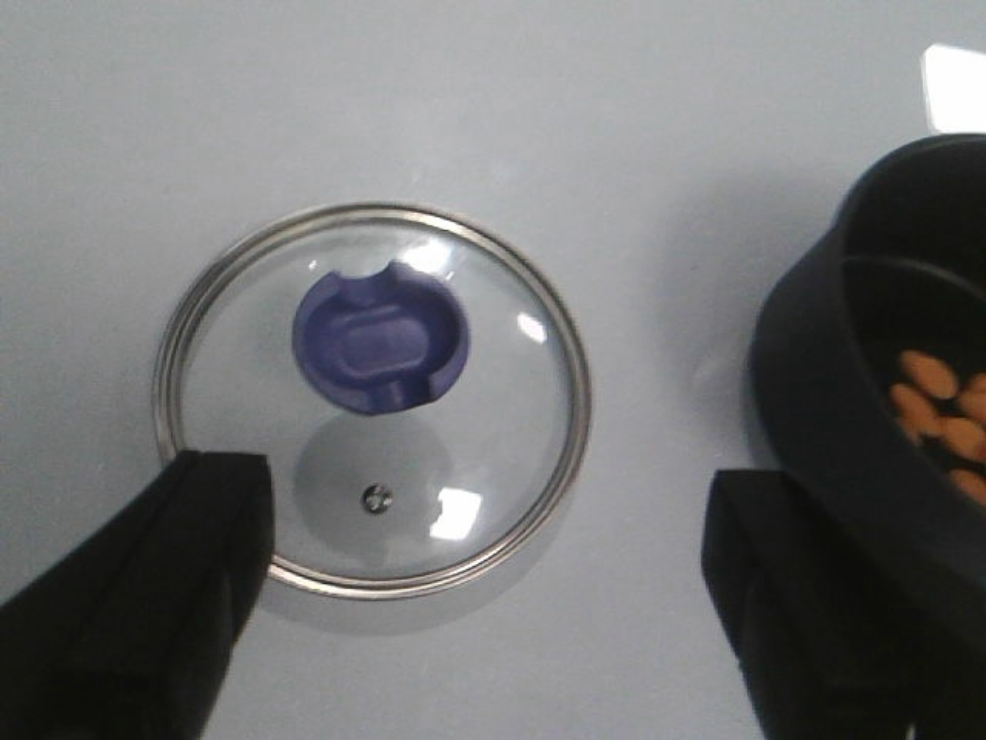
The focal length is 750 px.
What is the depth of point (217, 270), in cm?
32.3
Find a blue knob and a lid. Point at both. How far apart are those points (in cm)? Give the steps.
Blue knob: pixel (379, 341), depth: about 26.4 cm
Lid: pixel (368, 401), depth: about 25.2 cm
Difference across the image: about 2.0 cm
Depth difference = 26.4 - 25.2 = 1.2 cm
Total distance = sqrt(difference across the image^2 + depth difference^2) = sqrt(2.0^2 + 1.2^2) = 2.3 cm
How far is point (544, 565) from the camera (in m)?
0.294
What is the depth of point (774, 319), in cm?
31.5
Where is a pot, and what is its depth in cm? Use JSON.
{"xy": [863, 386], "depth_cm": 24.5}
